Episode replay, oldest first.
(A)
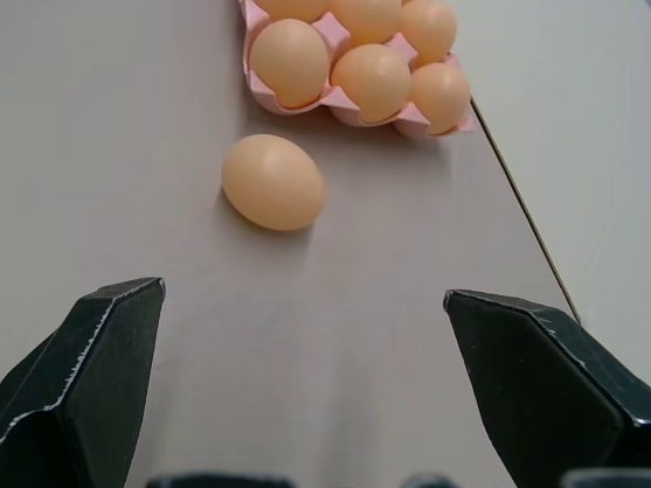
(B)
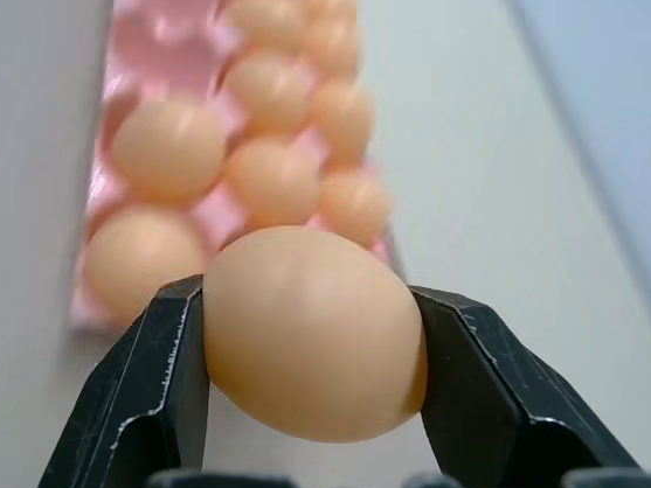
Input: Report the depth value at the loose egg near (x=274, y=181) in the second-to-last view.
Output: 19.0 cm
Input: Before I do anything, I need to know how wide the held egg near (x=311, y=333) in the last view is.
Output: 4.1 cm
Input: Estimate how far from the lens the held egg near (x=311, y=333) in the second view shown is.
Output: 8.0 cm
